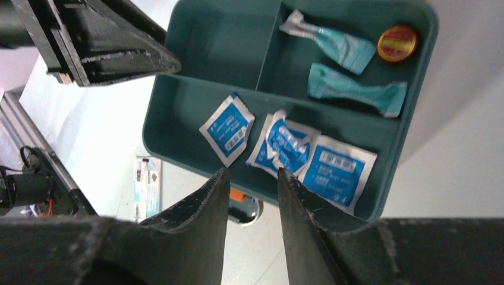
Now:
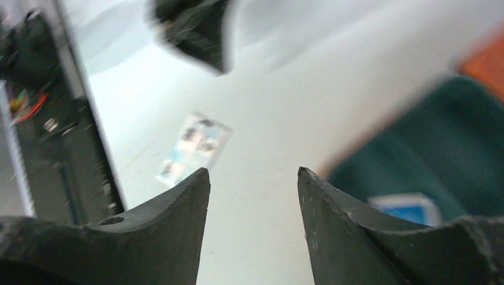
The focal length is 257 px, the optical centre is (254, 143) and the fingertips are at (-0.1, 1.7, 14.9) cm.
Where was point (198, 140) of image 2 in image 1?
[145, 177]
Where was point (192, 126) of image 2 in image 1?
[138, 169]
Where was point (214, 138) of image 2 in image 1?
[153, 169]
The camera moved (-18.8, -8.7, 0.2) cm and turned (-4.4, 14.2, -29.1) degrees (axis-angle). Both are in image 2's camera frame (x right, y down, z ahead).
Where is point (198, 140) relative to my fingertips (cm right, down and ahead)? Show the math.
Match in image 1: (145, 177)
Lens distortion: small
Without the rotation = (145, 177) rotated by (4.4, -14.2, 29.1) degrees = (63, 78)
Shift in x = 63 - 198 = -135 px
Pixels from centre = 63 - 254 = -191 px
Depth = (focal length × move right - pixels from centre × move ahead) / shift = (257 × (-18.8) - (-191) × 0.2) / (-135) = (-4831.6 - (-38.2)) / (-135) = -4793.4 / (-135) = 35.5 cm
Right of the camera = (x - centre x) × depth / focal length = (198 - 254) × 35.5 / 257 = -7.7 cm
Down from the camera = (y - centre y) × depth / focal length = (140 - 143) × 35.5 / 257 = -0.4 cm
Offset = (right, down, depth) - fingertips = (-7.7, -0.4, 35.5) - (-0.1, 1.7, 14.9) = (-7.6, -2.1, 20.6) cm
Is that point where the fingertips would close? no
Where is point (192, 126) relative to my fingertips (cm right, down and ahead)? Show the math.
Match in image 1: (138, 169)
Lens distortion: small
Without the rotation = (138, 169) rotated by (4.4, -14.2, 29.1) degrees = (59, 65)
Shift in x = 59 - 192 = -133 px
Pixels from centre = 59 - 254 = -195 px
Depth = (focal length × move right - pixels from centre × move ahead) / shift = (257 × (-18.8) - (-195) × 0.2) / (-133) = (-4831.6 - (-39)) / (-133) = -4792.6 / (-133) = 36.0 cm
Right of the camera = (x - centre x) × depth / focal length = (192 - 254) × 36.0 / 257 = -8.7 cm
Down from the camera = (y - centre y) × depth / focal length = (126 - 143) × 36.0 / 257 = -2.4 cm
Offset = (right, down, depth) - fingertips = (-8.7, -2.4, 36.0) - (-0.1, 1.7, 14.9) = (-8.6, -4.1, 21.1) cm
Is that point where the fingertips would close? no
